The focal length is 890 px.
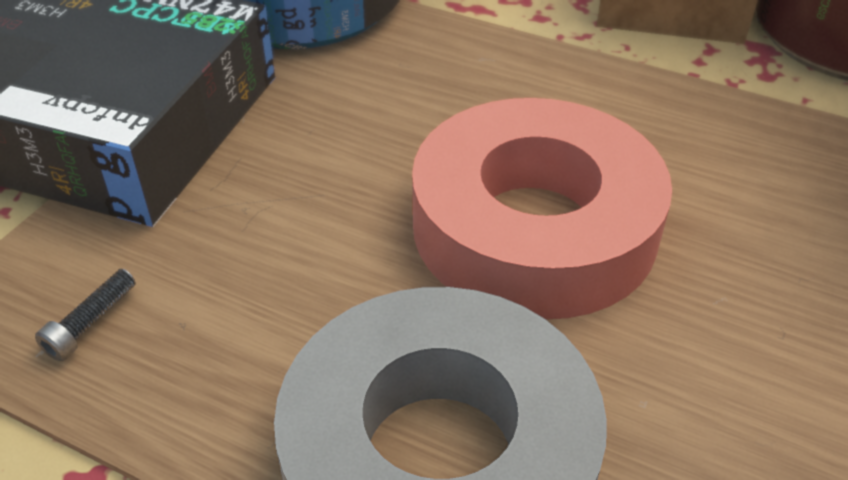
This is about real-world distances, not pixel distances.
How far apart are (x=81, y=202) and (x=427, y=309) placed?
0.112 meters

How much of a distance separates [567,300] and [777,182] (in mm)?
86

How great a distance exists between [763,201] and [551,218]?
0.241ft

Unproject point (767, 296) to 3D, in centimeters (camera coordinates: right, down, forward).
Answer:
(8.9, 1.5, 23.1)

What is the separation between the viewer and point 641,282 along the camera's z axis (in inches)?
9.19

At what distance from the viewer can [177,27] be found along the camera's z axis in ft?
0.882

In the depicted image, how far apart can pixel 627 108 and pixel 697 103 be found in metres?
0.023

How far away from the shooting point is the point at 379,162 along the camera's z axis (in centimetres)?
26.9

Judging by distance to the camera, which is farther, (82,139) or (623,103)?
(623,103)

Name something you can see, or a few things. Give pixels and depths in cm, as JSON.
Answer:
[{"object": "bolt", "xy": [82, 316], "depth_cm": 21.7}]

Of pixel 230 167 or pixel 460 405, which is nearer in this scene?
pixel 460 405

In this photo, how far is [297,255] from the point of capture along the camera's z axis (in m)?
0.241

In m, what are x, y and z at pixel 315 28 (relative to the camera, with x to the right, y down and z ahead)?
(-0.037, -0.071, 0.301)

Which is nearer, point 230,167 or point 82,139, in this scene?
point 82,139

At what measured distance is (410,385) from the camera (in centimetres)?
20.2

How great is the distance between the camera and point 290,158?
0.270m

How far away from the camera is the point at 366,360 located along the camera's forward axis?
19.3cm

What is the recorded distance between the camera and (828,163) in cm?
26.9
